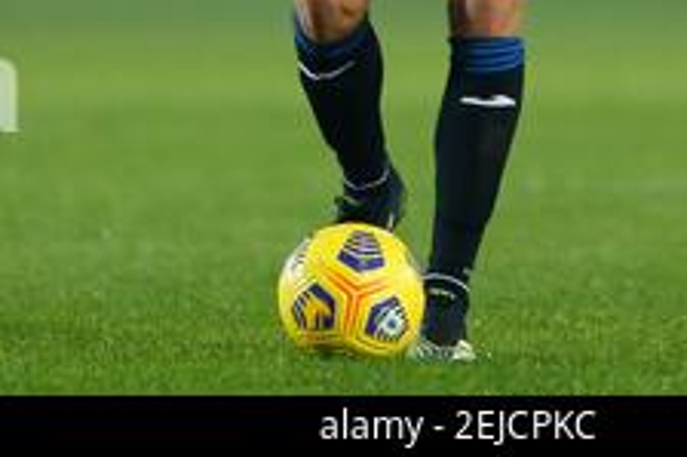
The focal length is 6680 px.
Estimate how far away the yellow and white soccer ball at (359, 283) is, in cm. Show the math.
Endpoints: (276, 291), (424, 291)
Real size ≈ 22.7 cm
Size in pixels = 424 - 276 = 148 px
Depth = focal length × real size / size in pixels = 6680 × 22.7 / 148 = 1024.6 cm
